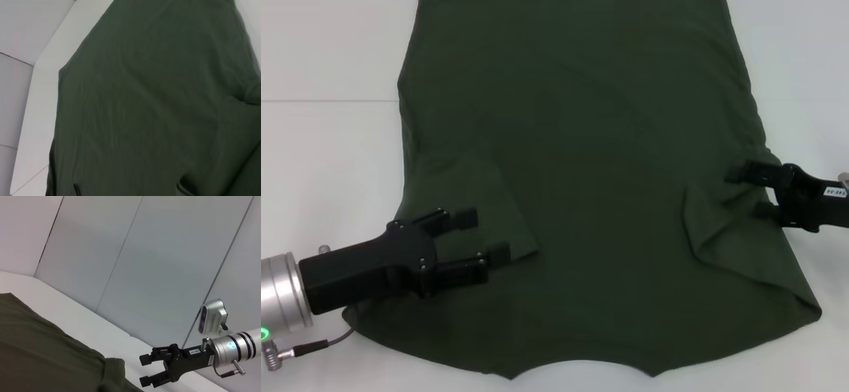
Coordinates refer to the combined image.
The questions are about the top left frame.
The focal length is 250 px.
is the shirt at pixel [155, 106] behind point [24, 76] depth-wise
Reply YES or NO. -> NO
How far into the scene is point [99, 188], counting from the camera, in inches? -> approximately 15.7 inches
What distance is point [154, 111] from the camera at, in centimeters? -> approximately 34.9 centimeters
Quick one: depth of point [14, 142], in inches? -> approximately 38.2 inches
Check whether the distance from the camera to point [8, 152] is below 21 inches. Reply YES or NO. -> NO
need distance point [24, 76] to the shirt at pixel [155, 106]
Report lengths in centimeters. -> approximately 93.7 centimeters
